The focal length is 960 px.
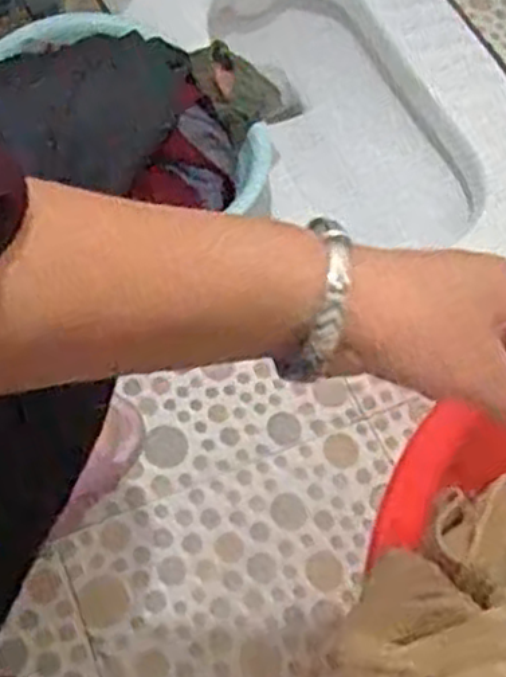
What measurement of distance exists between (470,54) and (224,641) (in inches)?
28.35

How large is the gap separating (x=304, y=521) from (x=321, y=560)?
0.035 m

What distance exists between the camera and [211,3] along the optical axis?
117.0 cm

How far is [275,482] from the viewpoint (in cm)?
86.4

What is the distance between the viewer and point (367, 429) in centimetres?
89.2

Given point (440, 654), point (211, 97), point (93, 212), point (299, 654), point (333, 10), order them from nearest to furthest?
point (93, 212)
point (440, 654)
point (299, 654)
point (211, 97)
point (333, 10)

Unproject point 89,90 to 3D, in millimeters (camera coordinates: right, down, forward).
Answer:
(-153, -232, 870)

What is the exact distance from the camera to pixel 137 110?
87.4 centimetres

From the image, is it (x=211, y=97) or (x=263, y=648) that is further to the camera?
(x=211, y=97)

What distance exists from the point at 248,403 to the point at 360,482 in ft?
0.393

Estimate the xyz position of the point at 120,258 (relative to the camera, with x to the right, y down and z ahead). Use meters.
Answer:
(-0.044, -0.026, 0.313)

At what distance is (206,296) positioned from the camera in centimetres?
32.3

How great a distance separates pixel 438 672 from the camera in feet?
1.959

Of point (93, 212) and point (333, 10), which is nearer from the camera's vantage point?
point (93, 212)

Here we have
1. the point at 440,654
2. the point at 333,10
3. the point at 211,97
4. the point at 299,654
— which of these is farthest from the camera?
the point at 333,10

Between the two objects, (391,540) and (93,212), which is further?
(391,540)

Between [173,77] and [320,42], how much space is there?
1.334 ft

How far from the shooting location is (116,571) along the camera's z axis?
0.809 meters

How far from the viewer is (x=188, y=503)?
0.843 m

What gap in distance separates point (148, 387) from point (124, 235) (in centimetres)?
56.7

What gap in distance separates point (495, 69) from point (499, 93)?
0.037 meters

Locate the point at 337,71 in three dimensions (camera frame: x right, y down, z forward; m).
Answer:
(0.113, -0.353, 1.242)

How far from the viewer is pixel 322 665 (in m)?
0.797
